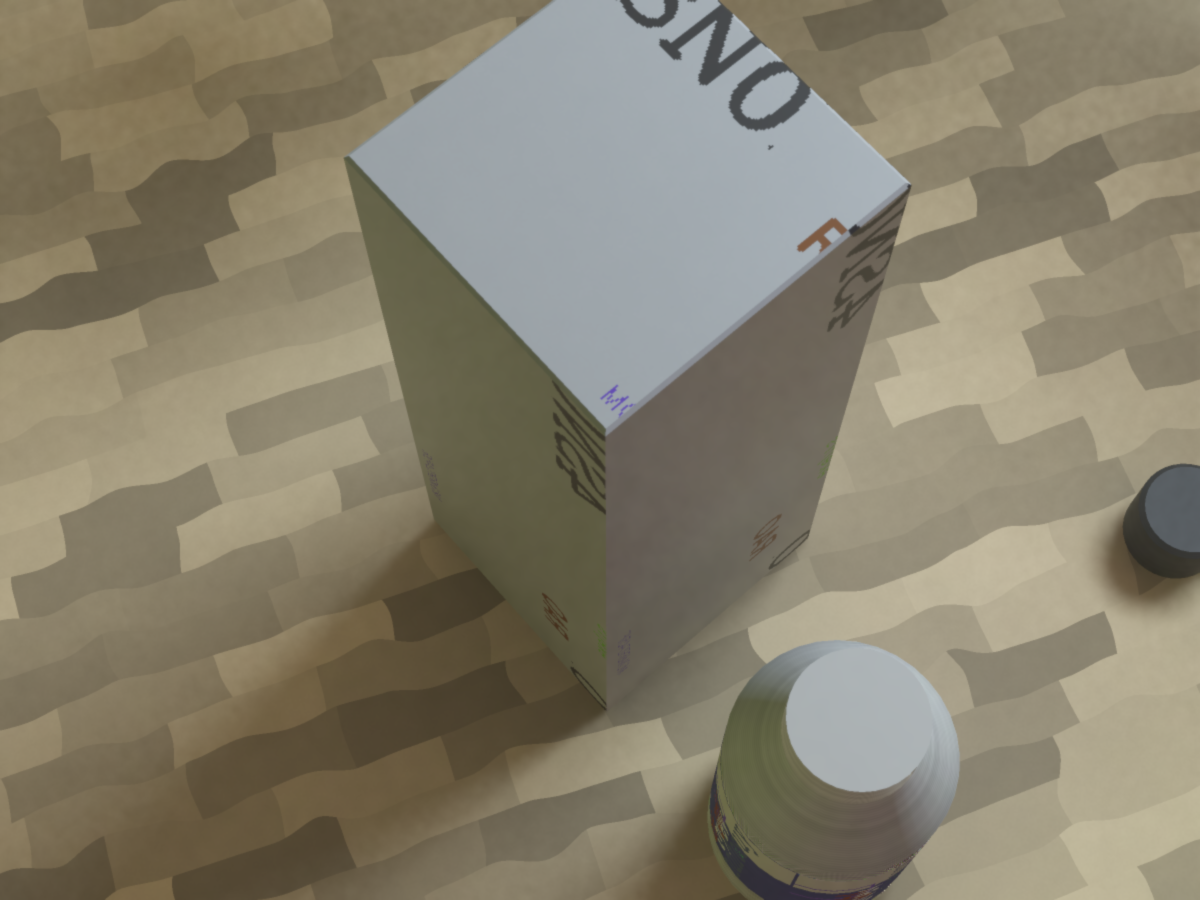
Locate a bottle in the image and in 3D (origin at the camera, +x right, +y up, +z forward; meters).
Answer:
(830, 774), at (0.047, -0.066, 0.416)

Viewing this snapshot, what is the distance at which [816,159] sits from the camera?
36.3 cm

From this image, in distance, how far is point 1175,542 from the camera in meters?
0.53

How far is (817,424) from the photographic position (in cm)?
45.4

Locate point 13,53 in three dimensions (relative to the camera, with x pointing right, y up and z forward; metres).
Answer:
(-0.173, 0.117, 0.606)

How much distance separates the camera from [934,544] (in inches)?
21.71

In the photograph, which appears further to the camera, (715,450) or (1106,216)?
(1106,216)

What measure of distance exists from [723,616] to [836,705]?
0.12 metres

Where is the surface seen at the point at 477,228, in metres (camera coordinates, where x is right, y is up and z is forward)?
(-0.021, 0.039, 0.359)

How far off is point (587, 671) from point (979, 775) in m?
0.11

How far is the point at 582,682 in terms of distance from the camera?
0.53 m

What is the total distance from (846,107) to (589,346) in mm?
271

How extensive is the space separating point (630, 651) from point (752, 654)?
0.180 ft

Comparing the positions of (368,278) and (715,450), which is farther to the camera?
(368,278)

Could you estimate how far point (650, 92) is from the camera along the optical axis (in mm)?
368

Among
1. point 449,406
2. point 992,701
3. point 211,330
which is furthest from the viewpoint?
point 211,330

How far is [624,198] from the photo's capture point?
0.36 meters

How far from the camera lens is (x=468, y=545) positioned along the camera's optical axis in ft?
1.76
